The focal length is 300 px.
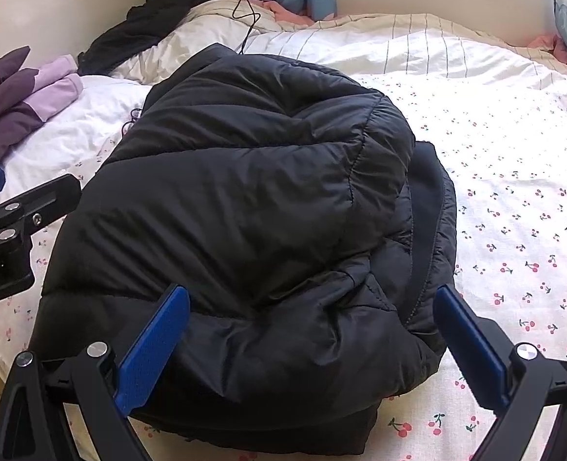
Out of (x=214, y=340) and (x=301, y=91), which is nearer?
(x=214, y=340)

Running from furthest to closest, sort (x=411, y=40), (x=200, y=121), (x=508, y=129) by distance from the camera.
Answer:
(x=411, y=40) → (x=508, y=129) → (x=200, y=121)

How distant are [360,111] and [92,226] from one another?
0.19 m

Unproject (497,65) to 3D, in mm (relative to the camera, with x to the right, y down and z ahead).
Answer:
(564, -431, 555)

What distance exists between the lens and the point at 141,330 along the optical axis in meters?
0.08

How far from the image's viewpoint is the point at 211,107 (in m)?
0.21

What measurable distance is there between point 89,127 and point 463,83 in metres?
0.81

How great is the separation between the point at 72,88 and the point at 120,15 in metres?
0.59

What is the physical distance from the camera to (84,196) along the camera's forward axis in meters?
0.18

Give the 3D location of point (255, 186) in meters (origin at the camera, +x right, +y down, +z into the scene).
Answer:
(-0.015, -0.024, 0.164)

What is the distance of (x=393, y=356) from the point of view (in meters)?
0.14

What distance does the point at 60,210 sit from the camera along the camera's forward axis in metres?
0.12

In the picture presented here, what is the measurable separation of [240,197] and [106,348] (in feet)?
0.36

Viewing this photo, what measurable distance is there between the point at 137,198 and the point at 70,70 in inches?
21.01

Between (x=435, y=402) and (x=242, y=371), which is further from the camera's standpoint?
(x=435, y=402)

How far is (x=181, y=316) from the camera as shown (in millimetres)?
107

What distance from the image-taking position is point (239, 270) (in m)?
0.15

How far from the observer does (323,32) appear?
743 millimetres

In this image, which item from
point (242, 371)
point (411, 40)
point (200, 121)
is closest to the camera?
point (242, 371)

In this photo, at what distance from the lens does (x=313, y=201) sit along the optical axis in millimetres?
161

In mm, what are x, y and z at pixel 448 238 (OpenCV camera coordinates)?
(137, 9, 223)

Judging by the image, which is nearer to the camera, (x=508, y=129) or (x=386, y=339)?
(x=386, y=339)

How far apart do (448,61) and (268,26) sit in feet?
1.81
